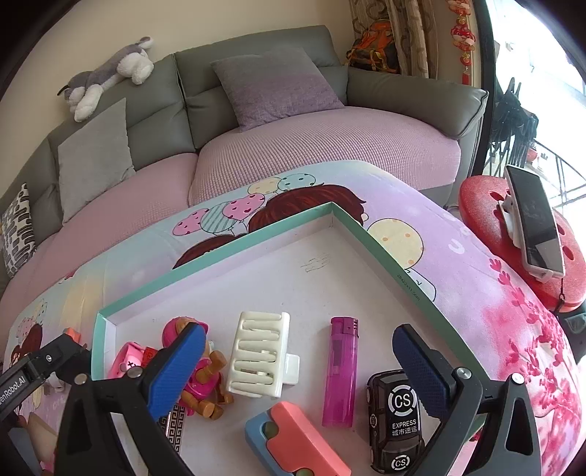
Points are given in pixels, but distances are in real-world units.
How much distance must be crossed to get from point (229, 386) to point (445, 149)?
752 mm

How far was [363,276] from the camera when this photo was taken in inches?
7.58

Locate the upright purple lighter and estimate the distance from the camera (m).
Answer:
(341, 374), 0.134 m

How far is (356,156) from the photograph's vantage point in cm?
44.5

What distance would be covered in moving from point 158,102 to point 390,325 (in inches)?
43.03

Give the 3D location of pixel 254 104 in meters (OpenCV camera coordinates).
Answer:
(-0.144, -0.519, 0.621)

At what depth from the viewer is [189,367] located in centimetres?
8.7

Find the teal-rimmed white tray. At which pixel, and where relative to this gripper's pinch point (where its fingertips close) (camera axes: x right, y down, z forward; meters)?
(379, 255), offset (0.068, -0.039, 0.050)

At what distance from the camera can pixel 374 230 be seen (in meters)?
0.223

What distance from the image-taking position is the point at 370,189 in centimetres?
28.1

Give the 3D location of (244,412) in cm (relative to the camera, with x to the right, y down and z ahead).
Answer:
(-3.7, 10.9, 13.0)

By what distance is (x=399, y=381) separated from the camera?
0.108 meters

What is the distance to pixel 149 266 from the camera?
0.255 metres

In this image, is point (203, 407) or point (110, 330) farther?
point (110, 330)

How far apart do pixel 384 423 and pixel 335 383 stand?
0.044m

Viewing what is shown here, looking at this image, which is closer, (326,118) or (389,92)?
(326,118)

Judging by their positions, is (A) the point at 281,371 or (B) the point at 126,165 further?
(B) the point at 126,165

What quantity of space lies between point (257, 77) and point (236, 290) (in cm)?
79.6

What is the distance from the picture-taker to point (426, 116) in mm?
551
